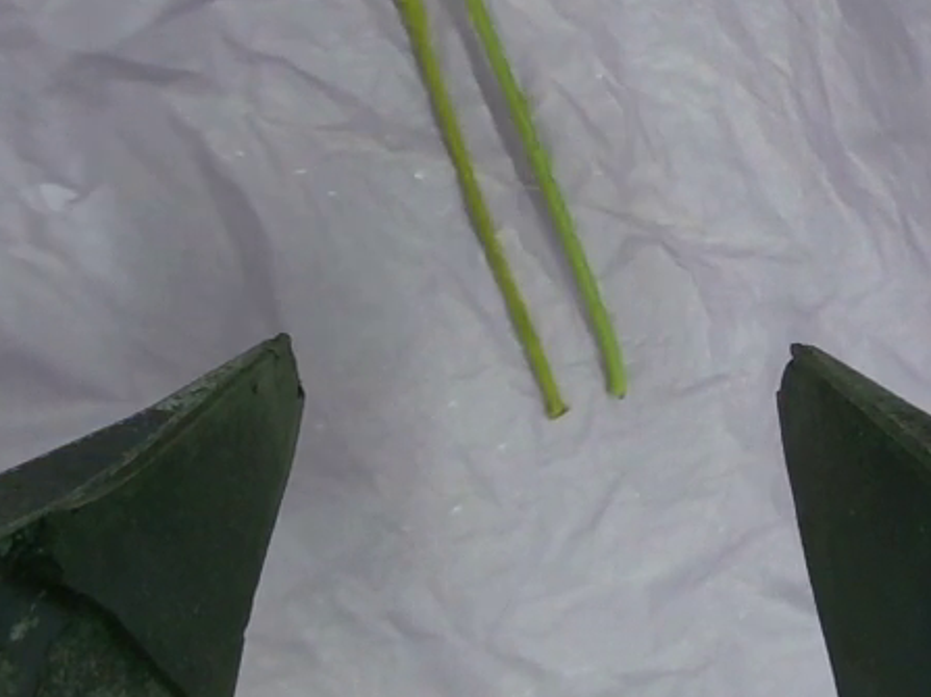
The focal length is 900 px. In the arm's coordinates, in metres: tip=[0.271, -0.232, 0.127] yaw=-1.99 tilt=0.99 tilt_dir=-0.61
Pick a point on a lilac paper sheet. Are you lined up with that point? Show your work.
Lilac paper sheet: pixel (48, 161)
Spot straight below the gripper: (426, 346)
Gap right in the picture ≈ -0.095 m
Gap up in the picture ≈ 0.043 m
Picture right, in the arm's axes = (cos(yaw), sin(yaw)) = (cos(-1.99), sin(-1.99)) = (-0.407, -0.913)
Picture up, in the arm's axes = (-sin(yaw), cos(yaw)) = (0.913, -0.407)
Move = gap right · picture right + gap up · picture up = -0.095 · (-0.407, -0.913) + 0.043 · (0.913, -0.407) = (0.078, 0.069) m
New position = tip + move = (0.271, -0.232) + (0.078, 0.069) = (0.349, -0.163) m
Length of the move = √(0.078² + 0.069²) = 0.104 m
Lined up (within 0.02 m)? 0.104 ≥ 0.02, so no
